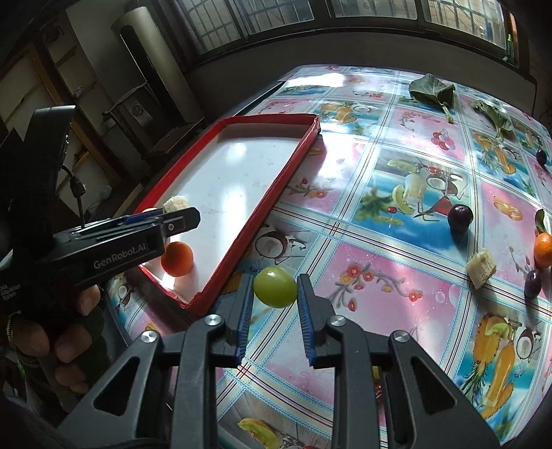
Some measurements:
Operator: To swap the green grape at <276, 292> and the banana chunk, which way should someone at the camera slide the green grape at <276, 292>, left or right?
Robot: Left.
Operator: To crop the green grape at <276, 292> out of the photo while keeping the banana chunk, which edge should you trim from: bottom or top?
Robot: Bottom.
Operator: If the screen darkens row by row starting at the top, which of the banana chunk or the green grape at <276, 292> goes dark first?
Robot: The banana chunk.
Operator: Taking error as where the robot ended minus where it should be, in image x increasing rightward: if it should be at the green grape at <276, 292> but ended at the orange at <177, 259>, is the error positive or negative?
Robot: Negative.
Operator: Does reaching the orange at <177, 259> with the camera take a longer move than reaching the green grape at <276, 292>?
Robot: Yes.
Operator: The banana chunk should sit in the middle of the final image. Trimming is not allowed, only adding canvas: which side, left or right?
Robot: Left.
